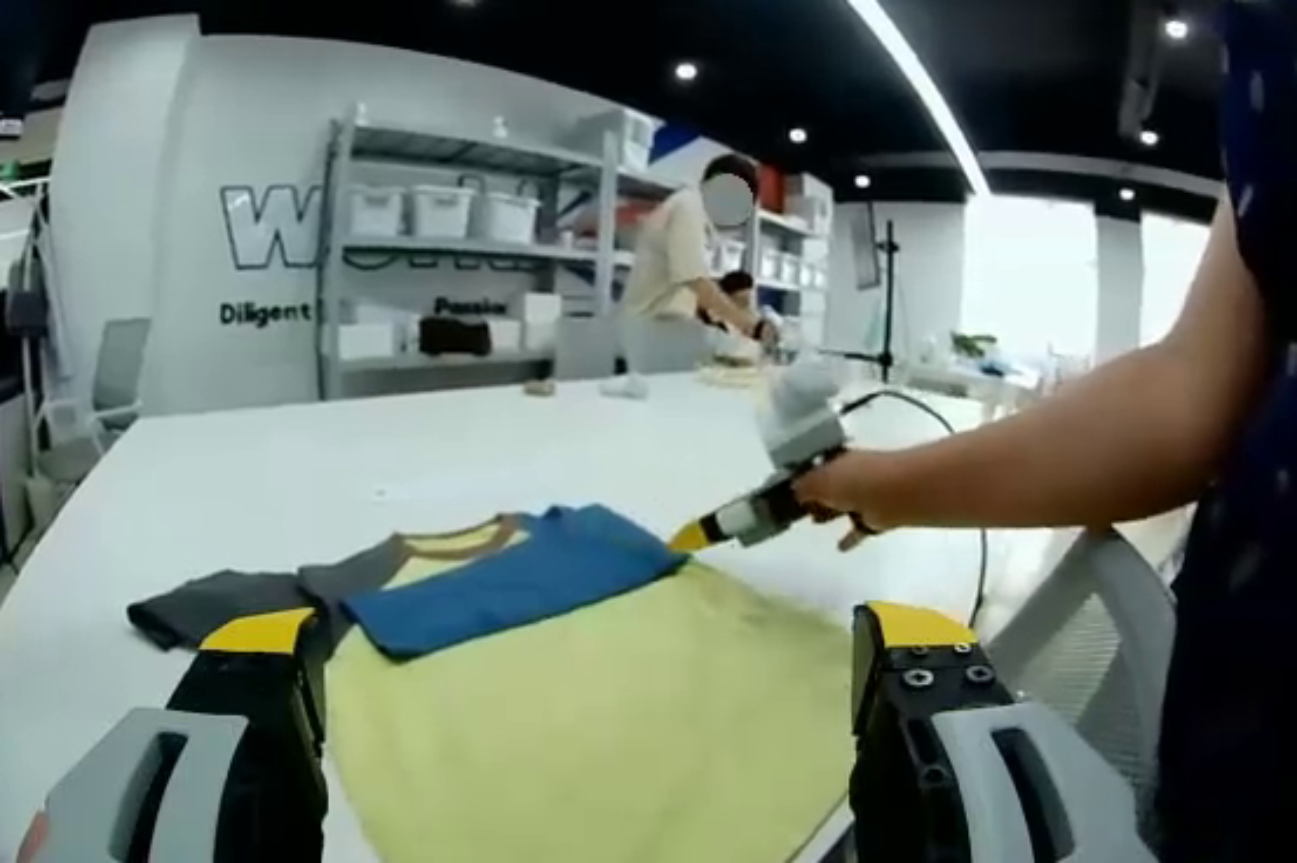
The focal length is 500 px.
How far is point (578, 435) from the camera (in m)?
0.919
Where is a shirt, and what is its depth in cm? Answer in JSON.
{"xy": [674, 235], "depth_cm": 178.9}
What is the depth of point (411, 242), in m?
2.063
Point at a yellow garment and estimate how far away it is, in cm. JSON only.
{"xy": [580, 782], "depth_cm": 21.1}
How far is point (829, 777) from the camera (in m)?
0.199
